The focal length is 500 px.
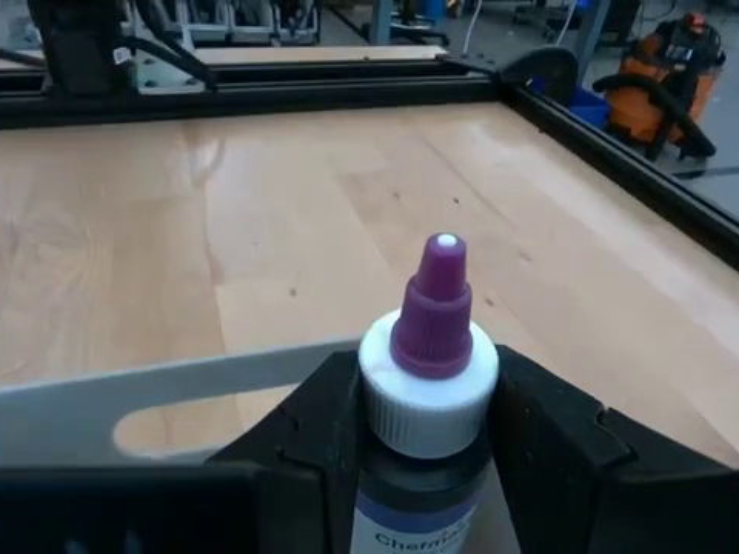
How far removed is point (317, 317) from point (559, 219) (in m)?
0.185

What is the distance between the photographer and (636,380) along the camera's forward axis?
0.746ft

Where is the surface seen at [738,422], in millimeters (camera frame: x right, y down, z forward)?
(161, 64, 214)

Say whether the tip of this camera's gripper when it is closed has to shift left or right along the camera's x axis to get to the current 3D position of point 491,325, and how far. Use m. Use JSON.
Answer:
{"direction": "right", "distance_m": 0.049}

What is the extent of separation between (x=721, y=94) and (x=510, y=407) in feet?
13.601

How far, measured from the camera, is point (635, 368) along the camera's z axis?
0.765 ft

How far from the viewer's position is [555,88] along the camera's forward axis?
1.637 feet

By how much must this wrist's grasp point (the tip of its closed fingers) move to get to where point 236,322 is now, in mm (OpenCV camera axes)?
(-74, 2, 126)

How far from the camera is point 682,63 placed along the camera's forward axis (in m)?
2.178

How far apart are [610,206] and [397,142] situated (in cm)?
16.7

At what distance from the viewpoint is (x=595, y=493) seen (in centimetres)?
6.0

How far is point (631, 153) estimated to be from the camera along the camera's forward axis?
1.231 ft

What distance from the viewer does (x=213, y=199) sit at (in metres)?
0.314

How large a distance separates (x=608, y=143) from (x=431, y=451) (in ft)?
1.230

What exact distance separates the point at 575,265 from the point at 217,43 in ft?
5.978

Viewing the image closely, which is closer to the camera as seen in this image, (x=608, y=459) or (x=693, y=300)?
(x=608, y=459)

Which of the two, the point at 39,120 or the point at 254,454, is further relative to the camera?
the point at 39,120

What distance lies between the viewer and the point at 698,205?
1.061ft

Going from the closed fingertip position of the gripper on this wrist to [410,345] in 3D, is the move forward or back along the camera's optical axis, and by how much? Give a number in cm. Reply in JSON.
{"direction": "back", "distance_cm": 1.9}

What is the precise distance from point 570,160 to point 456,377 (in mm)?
363

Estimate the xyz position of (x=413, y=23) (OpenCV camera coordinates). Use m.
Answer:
(0.293, -1.687, 3.314)

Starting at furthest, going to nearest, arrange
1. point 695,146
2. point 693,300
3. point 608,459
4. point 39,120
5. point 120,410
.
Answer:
point 695,146 > point 39,120 > point 693,300 > point 120,410 > point 608,459

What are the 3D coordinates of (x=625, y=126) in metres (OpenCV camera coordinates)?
(1.241, -0.726, 2.388)

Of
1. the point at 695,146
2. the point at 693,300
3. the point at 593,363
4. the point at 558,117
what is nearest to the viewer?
the point at 593,363

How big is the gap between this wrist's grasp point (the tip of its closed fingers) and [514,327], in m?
0.153

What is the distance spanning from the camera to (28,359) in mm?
208
